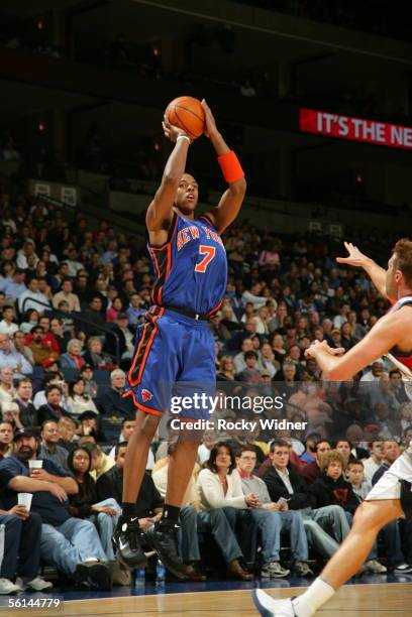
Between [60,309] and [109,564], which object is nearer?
[109,564]

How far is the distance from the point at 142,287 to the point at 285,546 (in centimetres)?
671

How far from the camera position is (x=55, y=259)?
1658 centimetres

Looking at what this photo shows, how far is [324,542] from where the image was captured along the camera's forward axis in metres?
10.3

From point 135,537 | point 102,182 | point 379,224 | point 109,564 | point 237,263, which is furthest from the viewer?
point 379,224

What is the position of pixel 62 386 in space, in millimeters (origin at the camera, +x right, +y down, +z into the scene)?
(-1659, 902, 11844)

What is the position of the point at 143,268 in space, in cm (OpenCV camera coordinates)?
(-106, -68, 1758)

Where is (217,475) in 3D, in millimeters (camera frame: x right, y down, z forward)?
(113, 1622, 9969)

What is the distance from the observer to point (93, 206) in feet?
77.1

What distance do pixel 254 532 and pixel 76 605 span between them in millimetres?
2853

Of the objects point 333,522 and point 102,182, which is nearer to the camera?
point 333,522

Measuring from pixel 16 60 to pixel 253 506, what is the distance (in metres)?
12.6

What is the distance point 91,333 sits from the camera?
49.9 ft

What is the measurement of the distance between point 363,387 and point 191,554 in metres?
2.72

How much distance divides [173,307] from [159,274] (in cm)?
22

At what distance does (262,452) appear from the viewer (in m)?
10.7

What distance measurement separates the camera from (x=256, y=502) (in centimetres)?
1008

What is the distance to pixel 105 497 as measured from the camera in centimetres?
956

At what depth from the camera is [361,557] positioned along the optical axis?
5.36m

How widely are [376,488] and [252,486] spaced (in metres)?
4.98

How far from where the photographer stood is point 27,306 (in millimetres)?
14438

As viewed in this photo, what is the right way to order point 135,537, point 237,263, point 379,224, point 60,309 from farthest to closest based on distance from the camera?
point 379,224 → point 237,263 → point 60,309 → point 135,537
